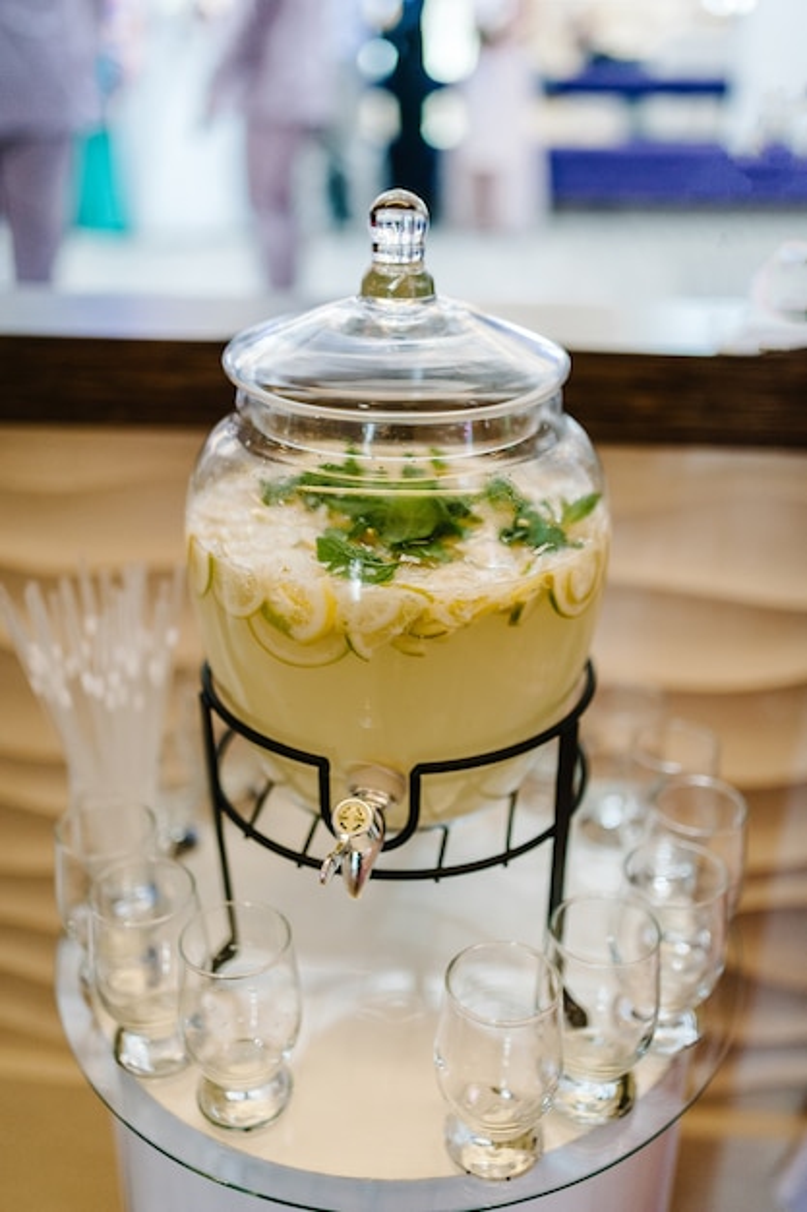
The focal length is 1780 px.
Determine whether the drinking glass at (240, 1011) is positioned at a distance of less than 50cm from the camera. No
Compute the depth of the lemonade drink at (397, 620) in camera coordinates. 80.7cm
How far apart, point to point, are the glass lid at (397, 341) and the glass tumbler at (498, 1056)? 34.5cm
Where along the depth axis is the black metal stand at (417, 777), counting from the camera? 84.2cm
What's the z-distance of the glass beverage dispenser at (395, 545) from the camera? 81.3cm
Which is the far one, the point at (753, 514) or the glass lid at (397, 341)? The point at (753, 514)
